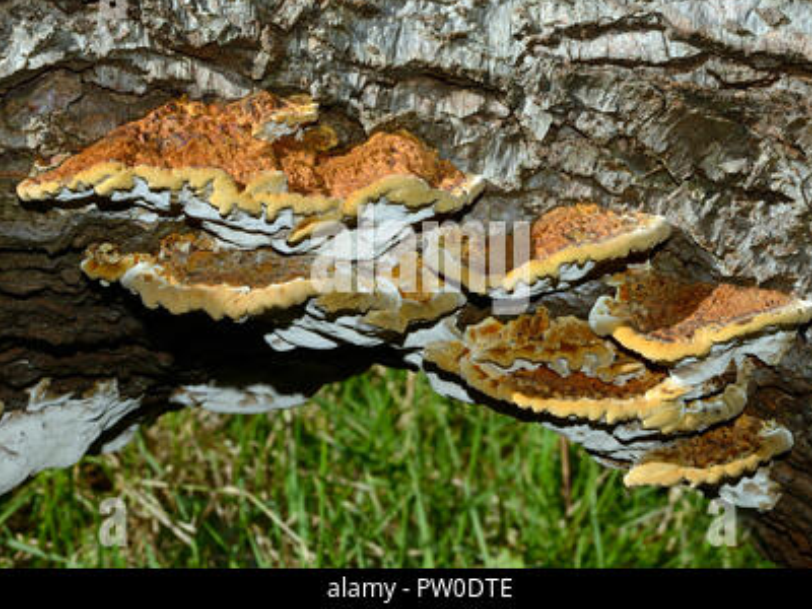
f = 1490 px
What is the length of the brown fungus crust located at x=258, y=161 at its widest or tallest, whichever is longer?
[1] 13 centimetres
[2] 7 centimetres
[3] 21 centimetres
[1]
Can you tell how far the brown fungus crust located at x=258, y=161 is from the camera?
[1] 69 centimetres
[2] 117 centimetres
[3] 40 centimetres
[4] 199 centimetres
[3]
